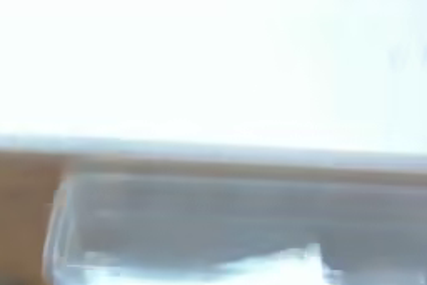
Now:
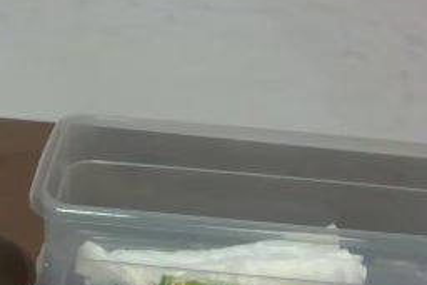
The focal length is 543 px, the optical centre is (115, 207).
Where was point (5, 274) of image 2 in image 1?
out of view
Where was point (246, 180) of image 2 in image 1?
[235, 221]
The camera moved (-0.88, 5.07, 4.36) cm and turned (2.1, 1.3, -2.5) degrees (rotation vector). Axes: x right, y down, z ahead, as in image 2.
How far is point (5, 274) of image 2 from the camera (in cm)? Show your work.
Same point in image 1: out of view, so can't triangulate
Depth ~ 37.9 cm
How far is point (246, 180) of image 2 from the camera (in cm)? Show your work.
Same point in image 1: (235, 221)
Lens distortion: small
Without the rotation = (235, 221) rotated by (-2.1, -1.3, 2.5) degrees = (221, 246)
Disparity in y = 246 - 180 = 66 px
Pixels from centre = 246 - 207 = 39 px
Depth = (focal length * move down - pixels from centre * move ahead) / disparity = (543 * 5.07 - 39 * 4.36) / 66 = (2753.01 - 170.04) / 66 = 2582.97 / 66 = 39.1 cm
